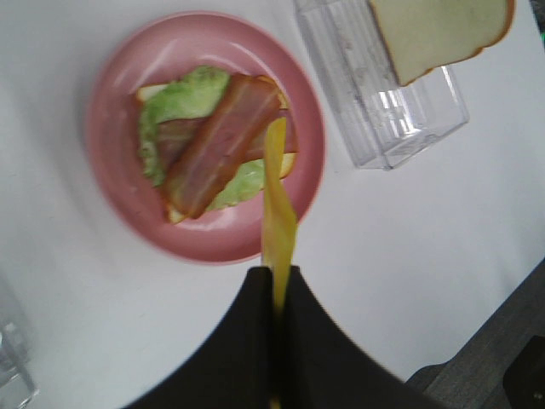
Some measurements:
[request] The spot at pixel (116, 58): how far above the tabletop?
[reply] 2.4 cm.
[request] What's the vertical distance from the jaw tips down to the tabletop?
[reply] 24.1 cm.
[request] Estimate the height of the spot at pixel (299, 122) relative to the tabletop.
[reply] 1.5 cm.
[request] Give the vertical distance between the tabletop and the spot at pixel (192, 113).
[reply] 3.0 cm.
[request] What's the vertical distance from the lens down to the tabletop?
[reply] 35.0 cm.
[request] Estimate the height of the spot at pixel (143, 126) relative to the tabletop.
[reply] 2.8 cm.
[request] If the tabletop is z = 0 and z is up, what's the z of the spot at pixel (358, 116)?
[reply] 4.0 cm.
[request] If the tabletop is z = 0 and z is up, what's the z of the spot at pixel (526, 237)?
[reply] 0.0 cm.
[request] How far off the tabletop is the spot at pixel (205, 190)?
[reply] 3.6 cm.
